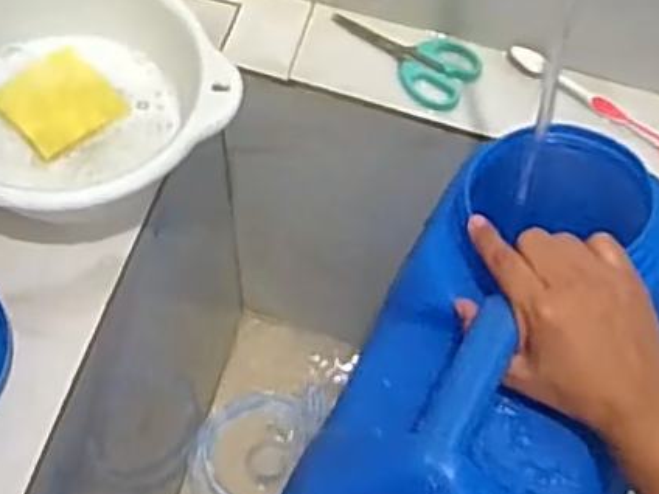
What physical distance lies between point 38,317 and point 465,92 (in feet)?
1.202

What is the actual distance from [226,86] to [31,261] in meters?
0.185

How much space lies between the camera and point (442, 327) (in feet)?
1.924

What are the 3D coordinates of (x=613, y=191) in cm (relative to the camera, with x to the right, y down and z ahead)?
(17.3, -3.6, 59.8)

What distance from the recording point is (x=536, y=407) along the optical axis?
1.872 ft

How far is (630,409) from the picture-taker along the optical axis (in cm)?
51.6

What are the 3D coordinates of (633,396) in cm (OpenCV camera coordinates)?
(15.8, 7.9, 51.7)

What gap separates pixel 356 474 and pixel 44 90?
34.8 cm

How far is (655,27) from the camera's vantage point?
665mm

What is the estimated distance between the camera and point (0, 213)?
64.5 centimetres

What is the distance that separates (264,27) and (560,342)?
365 mm

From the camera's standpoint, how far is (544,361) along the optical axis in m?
0.533

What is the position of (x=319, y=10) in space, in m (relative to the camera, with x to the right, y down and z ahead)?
(-0.012, -0.197, 0.762)

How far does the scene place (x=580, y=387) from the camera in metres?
0.530

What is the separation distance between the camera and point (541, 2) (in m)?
0.687

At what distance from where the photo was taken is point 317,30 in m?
0.752
